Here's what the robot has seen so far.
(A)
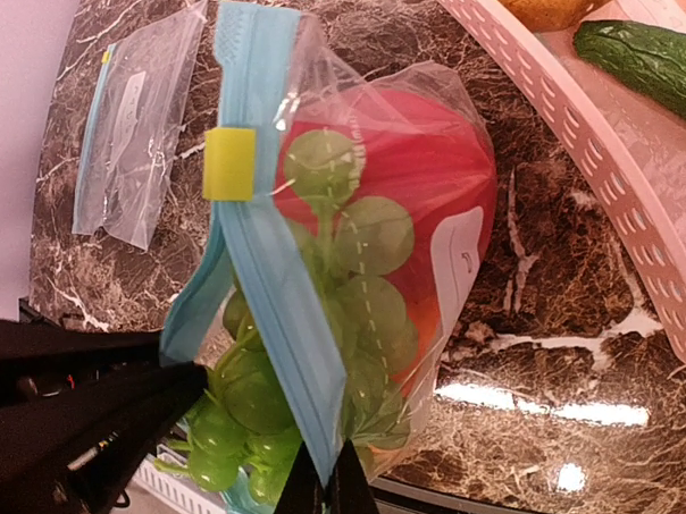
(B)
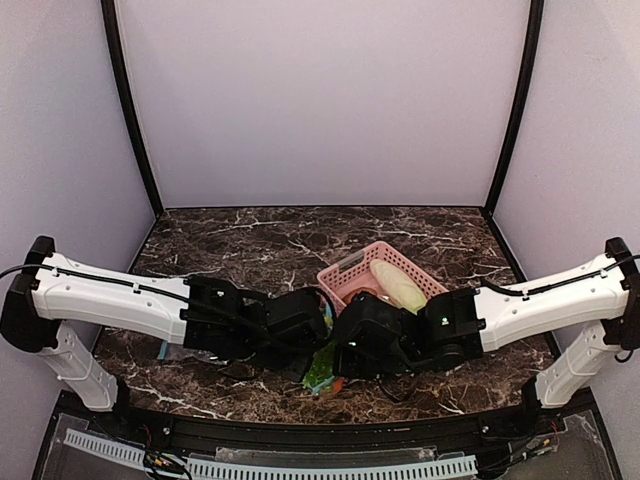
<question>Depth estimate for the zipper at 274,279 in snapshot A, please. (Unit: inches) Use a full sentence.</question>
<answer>From the lens, the zipper at 274,279 in snapshot A is about 2.9 inches away.</answer>
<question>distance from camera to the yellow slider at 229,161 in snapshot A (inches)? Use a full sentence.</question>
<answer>The depth of the yellow slider at 229,161 in snapshot A is 2.8 inches.</answer>
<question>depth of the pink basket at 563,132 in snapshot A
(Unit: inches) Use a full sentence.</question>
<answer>From where the picture was taken, the pink basket at 563,132 in snapshot A is about 5.7 inches away.</answer>
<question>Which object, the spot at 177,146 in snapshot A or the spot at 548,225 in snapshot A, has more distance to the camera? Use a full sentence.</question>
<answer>Of the spot at 177,146 in snapshot A and the spot at 548,225 in snapshot A, the more distant from the viewpoint is the spot at 177,146 in snapshot A.</answer>
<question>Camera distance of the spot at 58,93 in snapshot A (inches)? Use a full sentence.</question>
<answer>The distance between the lens and the spot at 58,93 in snapshot A is 17.0 inches.</answer>
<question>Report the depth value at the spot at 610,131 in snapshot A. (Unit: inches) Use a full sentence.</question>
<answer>The estimated depth of the spot at 610,131 in snapshot A from the camera is 3.6 inches.</answer>
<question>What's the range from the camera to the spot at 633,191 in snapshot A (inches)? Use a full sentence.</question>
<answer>The range from the camera to the spot at 633,191 in snapshot A is 3.7 inches.</answer>
